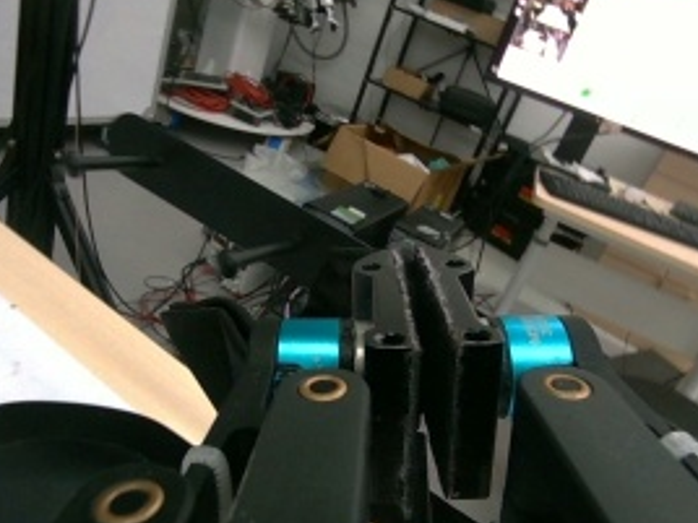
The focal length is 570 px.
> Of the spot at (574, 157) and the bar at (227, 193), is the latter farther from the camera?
No
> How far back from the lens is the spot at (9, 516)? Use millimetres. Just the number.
263
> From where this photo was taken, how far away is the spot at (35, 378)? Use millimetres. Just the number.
339
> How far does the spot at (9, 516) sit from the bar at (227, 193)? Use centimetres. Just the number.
19.7
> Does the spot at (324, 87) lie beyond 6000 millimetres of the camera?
No
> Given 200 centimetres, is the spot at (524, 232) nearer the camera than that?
No
